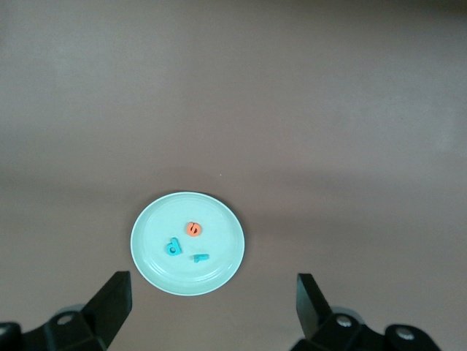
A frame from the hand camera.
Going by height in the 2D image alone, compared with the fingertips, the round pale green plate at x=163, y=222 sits higher.
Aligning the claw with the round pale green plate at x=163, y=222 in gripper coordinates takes 11.4 cm to the left and 6.1 cm down.
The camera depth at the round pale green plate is 50.2 cm.
